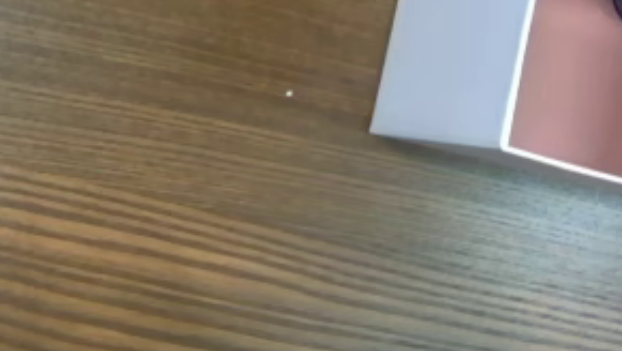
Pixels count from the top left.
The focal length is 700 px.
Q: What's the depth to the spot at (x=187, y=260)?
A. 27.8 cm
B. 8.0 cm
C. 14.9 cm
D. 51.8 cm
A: A
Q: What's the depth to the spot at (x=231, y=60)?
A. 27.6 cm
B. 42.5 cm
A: A
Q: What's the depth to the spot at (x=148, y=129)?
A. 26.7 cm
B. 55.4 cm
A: A
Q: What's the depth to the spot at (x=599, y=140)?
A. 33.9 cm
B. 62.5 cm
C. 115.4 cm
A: A
